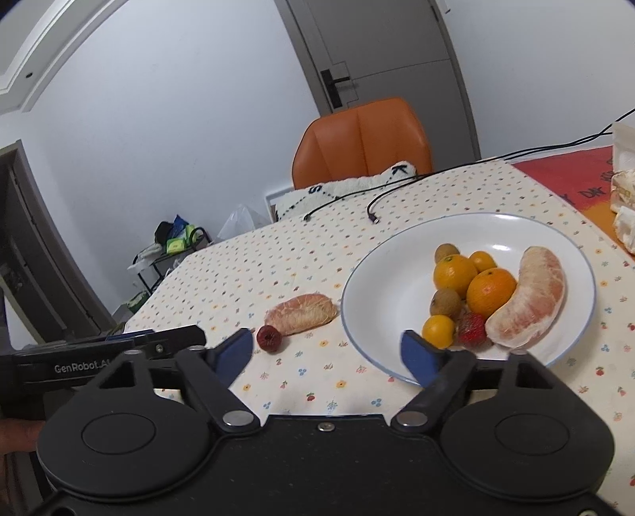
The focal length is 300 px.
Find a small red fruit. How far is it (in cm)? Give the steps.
Position in the image: (268, 337)
Opposite edges: (259, 329), (278, 348)
Span in the image = √((278 − 259)² + (348 − 329)²) = 27 px
Actual span ≈ 2.5 cm
Depth = focal length × actual span ÷ span in the image = 300 × 2.5 ÷ 27 = 27.8 cm
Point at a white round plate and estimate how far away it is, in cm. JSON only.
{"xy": [389, 291], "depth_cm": 27.0}
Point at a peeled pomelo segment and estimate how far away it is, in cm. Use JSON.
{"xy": [532, 309], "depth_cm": 16.5}
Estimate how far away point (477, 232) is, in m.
0.27
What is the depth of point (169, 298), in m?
0.47
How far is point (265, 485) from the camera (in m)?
0.04
